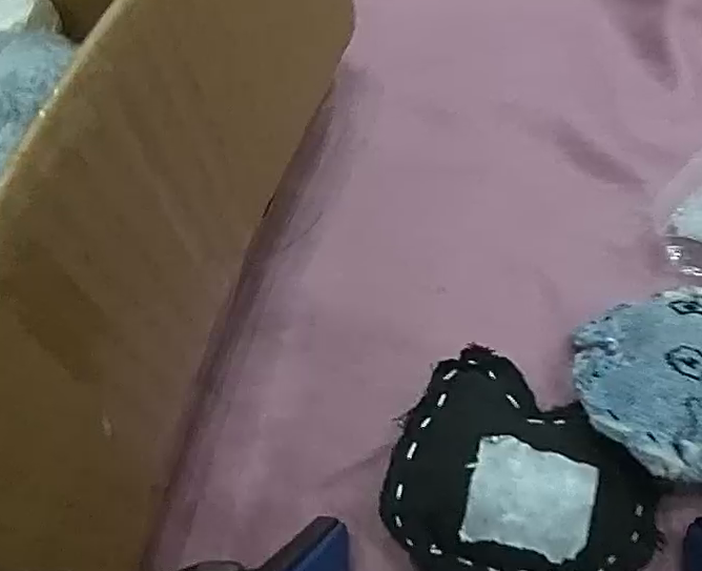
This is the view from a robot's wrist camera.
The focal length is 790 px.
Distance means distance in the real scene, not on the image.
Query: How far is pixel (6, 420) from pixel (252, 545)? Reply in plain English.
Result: 74 millimeters or so.
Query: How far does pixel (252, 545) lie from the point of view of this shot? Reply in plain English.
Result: About 165 millimeters.
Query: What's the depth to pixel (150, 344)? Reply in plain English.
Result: 145 millimeters or so.
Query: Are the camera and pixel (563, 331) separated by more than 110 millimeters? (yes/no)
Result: yes
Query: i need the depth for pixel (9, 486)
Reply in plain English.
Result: 110 millimeters.
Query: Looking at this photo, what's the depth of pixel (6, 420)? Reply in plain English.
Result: That's 108 millimeters.
